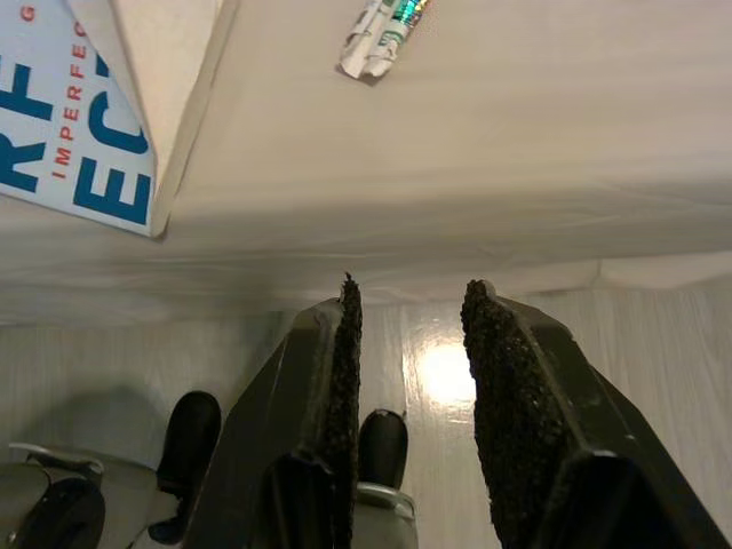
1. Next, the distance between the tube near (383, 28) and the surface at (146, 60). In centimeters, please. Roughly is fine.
It comes to 12 cm.
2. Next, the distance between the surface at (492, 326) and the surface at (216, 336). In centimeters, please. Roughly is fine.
It comes to 63 cm.
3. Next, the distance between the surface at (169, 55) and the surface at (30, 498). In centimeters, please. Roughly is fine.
It comes to 28 cm.
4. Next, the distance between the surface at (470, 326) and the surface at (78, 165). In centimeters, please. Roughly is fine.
It comes to 22 cm.
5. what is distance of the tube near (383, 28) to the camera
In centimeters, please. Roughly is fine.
The depth is 24 cm.
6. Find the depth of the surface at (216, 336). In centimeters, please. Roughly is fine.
66 cm or so.
